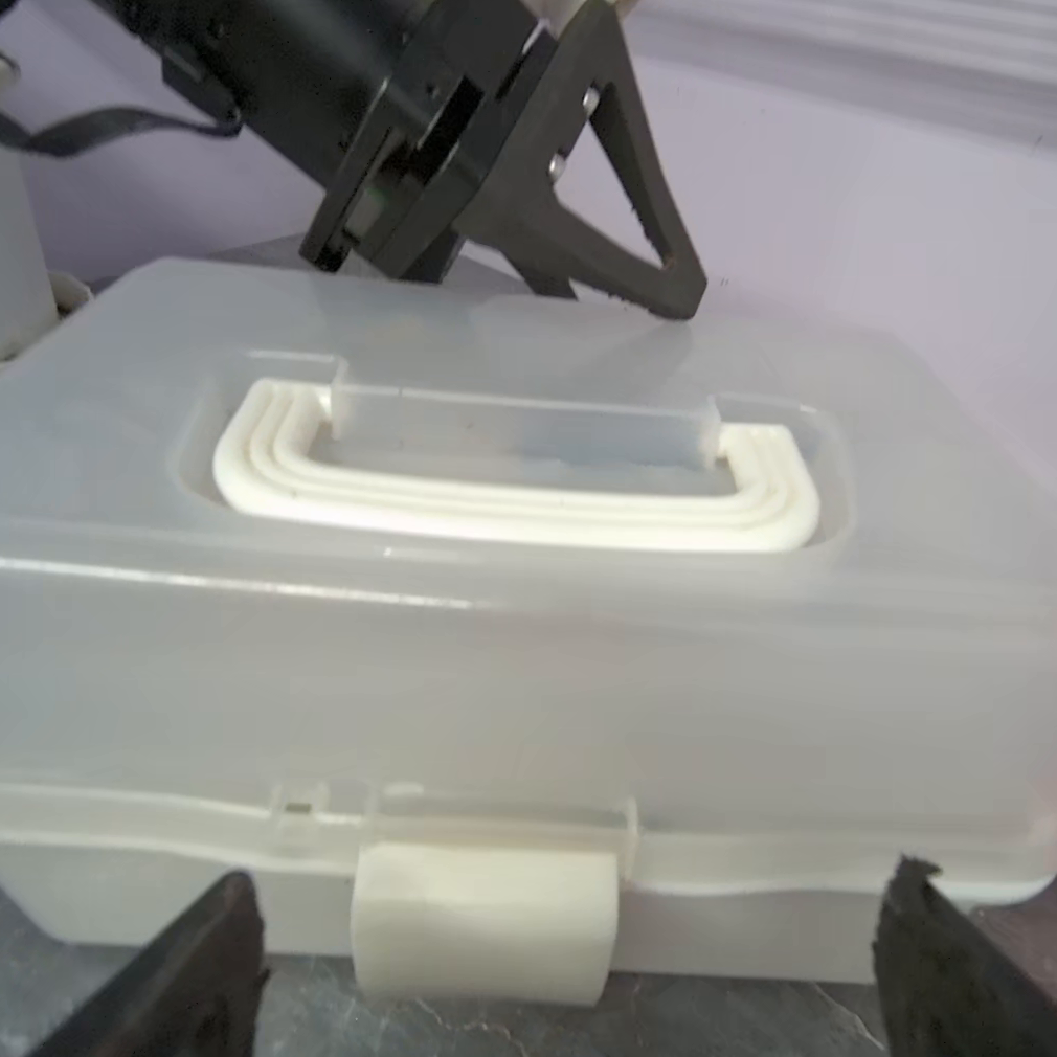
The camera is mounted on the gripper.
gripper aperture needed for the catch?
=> 1.3 inches
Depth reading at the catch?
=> 5.6 inches
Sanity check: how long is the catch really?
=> 2.1 inches
